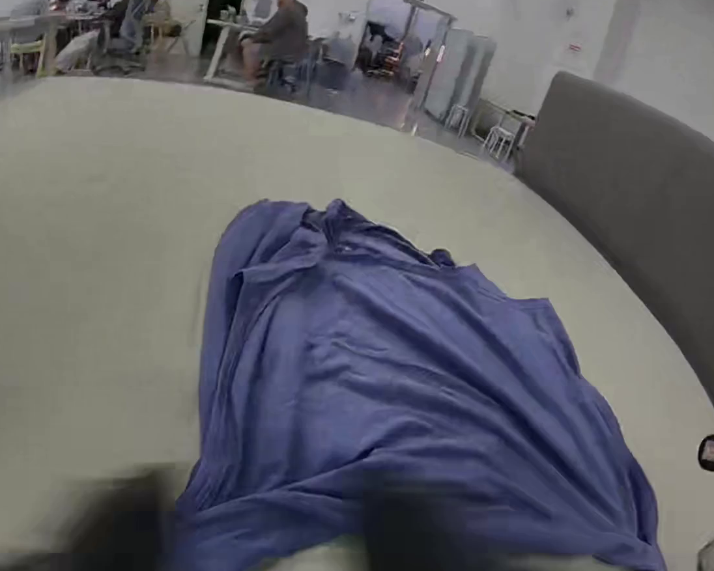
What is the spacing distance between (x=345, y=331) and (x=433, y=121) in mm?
6832

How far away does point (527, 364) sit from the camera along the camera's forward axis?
0.399m

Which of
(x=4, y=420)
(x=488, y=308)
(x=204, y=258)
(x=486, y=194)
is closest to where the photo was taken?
(x=4, y=420)

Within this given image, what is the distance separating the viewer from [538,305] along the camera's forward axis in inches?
20.41

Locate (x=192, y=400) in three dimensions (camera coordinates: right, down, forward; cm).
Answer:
(-11.8, 8.6, 24.4)

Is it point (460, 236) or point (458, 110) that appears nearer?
point (460, 236)

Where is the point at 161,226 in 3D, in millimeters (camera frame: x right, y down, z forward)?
(-230, -74, 396)

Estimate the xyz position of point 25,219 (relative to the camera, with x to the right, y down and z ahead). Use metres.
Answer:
(-0.391, -0.089, 0.316)

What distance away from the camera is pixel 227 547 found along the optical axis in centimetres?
17.4

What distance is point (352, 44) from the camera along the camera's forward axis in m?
5.657

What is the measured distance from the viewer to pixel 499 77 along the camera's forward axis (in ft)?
22.810

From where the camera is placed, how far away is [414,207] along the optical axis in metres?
0.720

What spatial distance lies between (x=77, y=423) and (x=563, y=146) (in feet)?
5.167

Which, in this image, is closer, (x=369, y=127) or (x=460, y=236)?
(x=460, y=236)

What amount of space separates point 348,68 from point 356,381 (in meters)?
6.359

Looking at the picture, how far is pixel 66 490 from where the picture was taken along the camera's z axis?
0.501 ft

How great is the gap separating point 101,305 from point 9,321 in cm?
8.9

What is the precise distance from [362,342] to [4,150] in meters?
0.695

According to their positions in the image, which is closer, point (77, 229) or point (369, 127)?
point (77, 229)

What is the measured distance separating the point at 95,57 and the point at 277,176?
451.2 centimetres

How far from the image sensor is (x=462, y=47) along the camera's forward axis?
5.722 metres

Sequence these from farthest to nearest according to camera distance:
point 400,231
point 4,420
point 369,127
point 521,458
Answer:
point 369,127 → point 400,231 → point 521,458 → point 4,420

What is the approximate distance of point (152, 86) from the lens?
3.267ft
